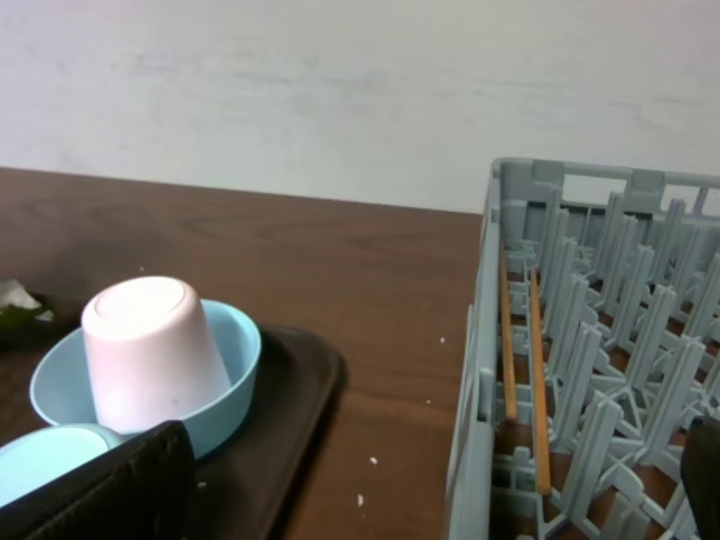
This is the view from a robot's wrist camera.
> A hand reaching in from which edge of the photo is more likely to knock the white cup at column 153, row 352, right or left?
Left.
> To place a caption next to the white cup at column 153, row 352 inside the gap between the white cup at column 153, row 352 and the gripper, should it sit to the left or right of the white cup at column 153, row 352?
Right.
